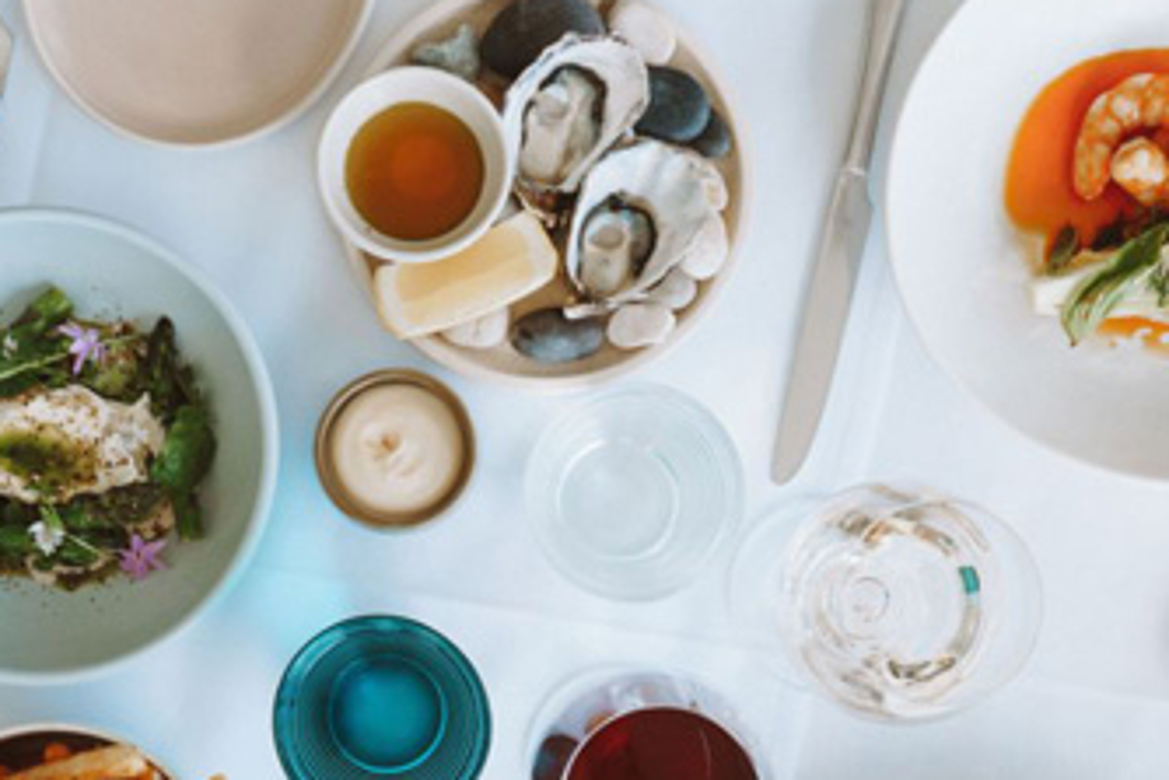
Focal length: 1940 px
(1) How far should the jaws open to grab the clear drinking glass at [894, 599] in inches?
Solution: 3.6
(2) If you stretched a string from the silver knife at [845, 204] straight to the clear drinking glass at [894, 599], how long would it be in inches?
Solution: 6.3
